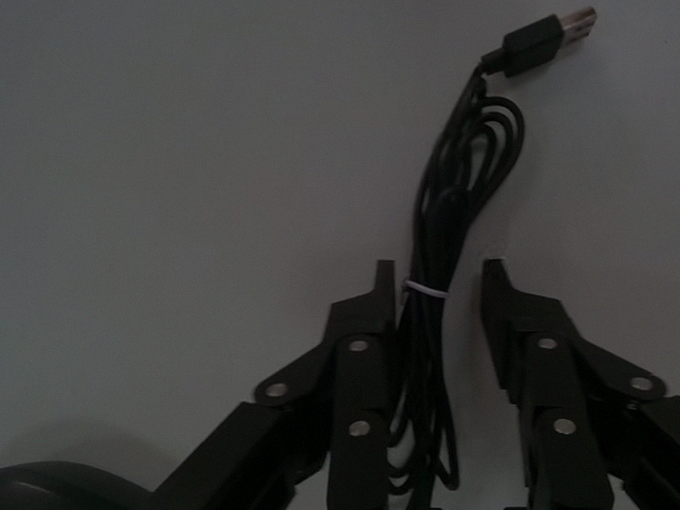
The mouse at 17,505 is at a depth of 18.6 cm.
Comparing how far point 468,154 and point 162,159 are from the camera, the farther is point 162,159.
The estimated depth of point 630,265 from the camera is 14.9 cm.
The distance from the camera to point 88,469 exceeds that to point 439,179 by 4.5 cm.
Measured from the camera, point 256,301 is 17.7 cm away.
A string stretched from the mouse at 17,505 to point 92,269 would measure 8.2 cm.
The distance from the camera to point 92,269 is 19.5 cm.
